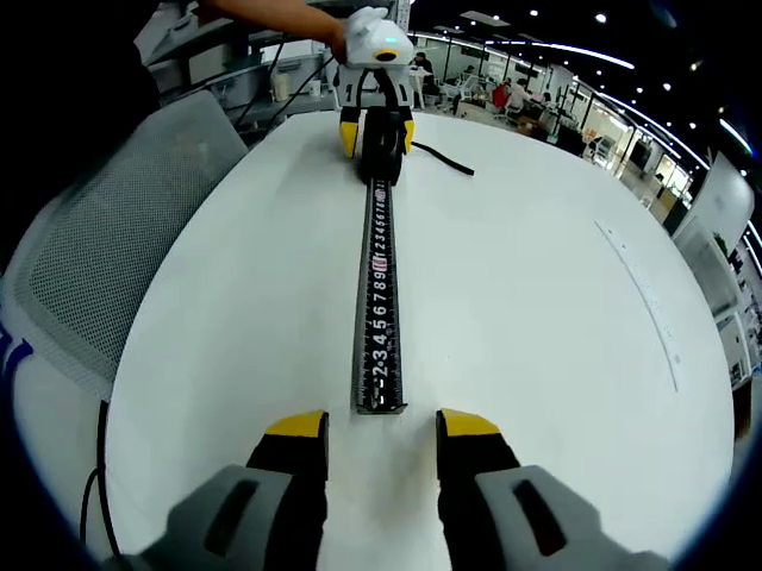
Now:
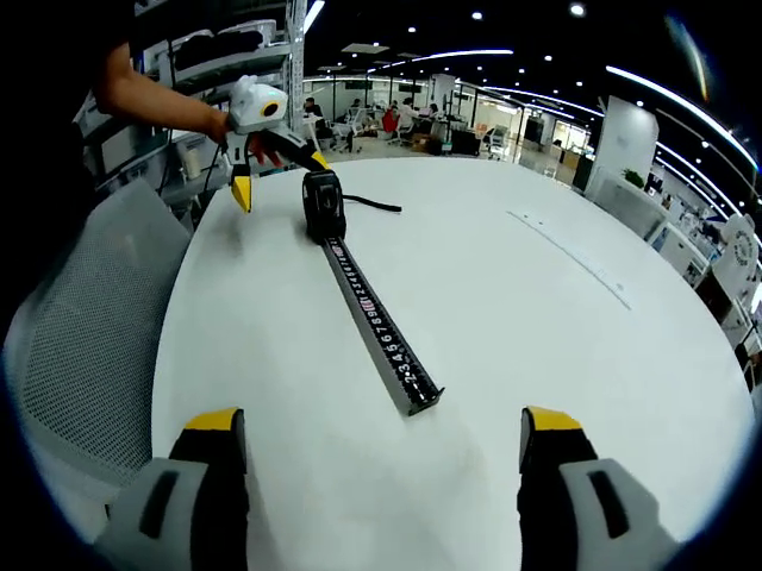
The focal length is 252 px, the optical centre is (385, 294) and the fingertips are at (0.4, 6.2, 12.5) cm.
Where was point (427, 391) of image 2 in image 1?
[390, 396]
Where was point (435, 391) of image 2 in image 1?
[398, 402]
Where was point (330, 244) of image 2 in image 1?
[375, 186]
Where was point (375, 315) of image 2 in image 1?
[382, 278]
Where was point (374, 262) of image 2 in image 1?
[416, 219]
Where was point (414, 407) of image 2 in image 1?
[366, 409]
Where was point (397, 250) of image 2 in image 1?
[449, 214]
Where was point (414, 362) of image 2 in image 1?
[395, 353]
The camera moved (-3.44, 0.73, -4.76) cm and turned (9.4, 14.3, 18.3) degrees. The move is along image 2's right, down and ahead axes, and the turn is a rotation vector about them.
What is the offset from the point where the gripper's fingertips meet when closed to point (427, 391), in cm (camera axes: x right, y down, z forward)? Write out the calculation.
Match in image 1: (390, 396)
Lens distortion: small
Without the rotation = (390, 396) rotated by (-9.4, -14.3, -18.3) degrees = (367, 452)
Parallax in y = 452 - 391 = 61 px
Pixels from centre = 452 - 294 = 158 px
Depth = (focal length * move down - pixels from centre * move ahead) / parallax = (252 * 0.73 - 158 * (-4.76)) / 61 = (183.96 - (-752.08)) / 61 = 936.04 / 61 = 15.3 cm
Right of the camera ≈ 2.7 cm
Down from the camera ≈ 6.3 cm
From the fingertips = (right, down, depth) - fingertips = (2.7, 6.3, 15.3) - (0.4, 6.2, 12.5) = (2.3, 0.1, 2.8) cm
Would closing now pinch that exact spot? no
